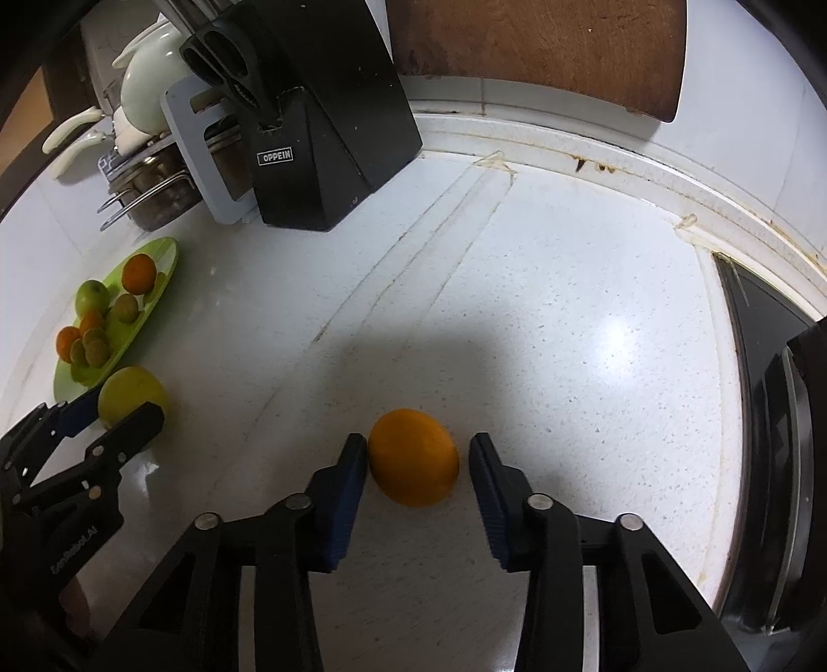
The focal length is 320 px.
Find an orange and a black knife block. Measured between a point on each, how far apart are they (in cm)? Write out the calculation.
Orange: pixel (412, 453), depth ~ 10.2 cm
Black knife block: pixel (328, 127), depth ~ 17.7 cm
Gap across the image ~ 20.3 cm
Depth gap = 17.7 - 10.2 = 7.5 cm
Straight-line distance = sqrt(gap across the image**2 + depth gap**2) = sqrt(20.3**2 + 7.5**2) = 21.6 cm
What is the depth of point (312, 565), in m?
0.062
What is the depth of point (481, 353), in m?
0.157
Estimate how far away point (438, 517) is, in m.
0.117
